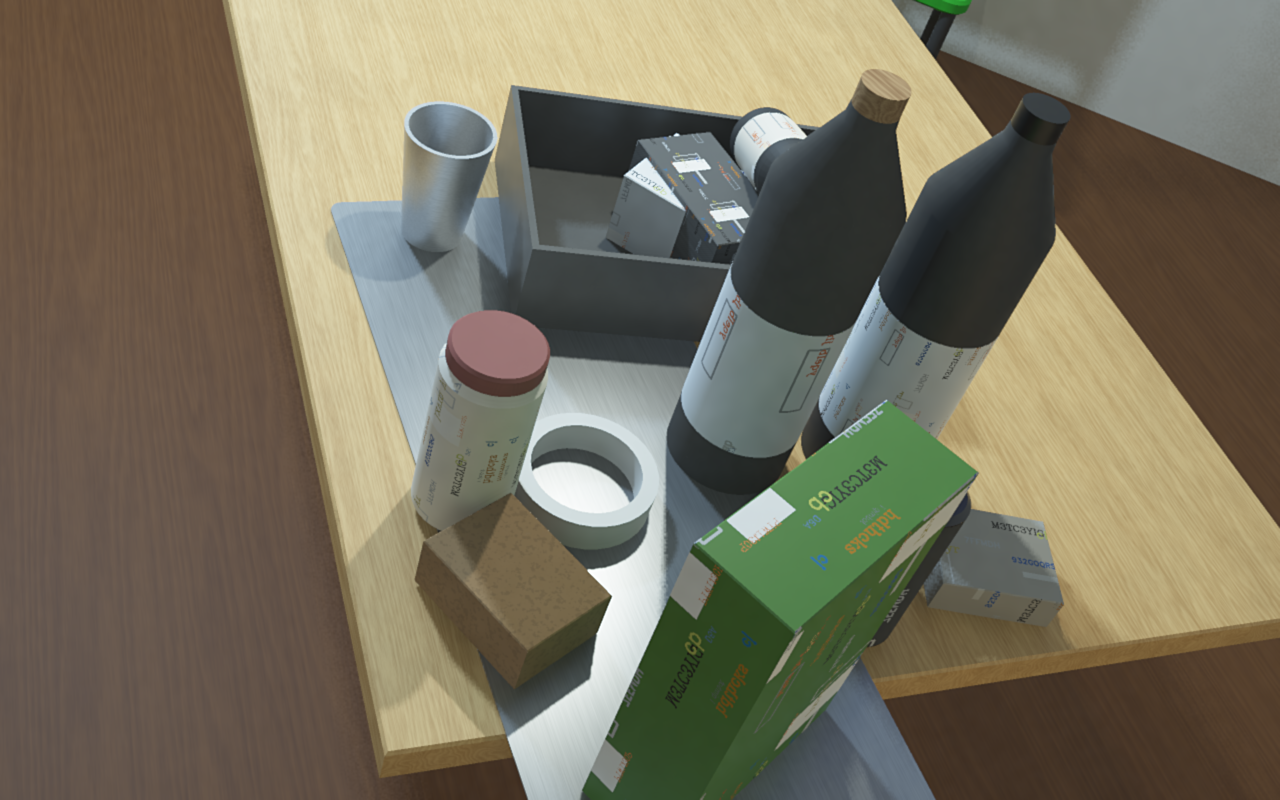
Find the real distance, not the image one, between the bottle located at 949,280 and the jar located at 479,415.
0.302m
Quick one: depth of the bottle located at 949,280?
0.859m
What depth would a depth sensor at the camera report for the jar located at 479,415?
0.798m
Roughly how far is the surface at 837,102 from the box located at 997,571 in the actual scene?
0.595m
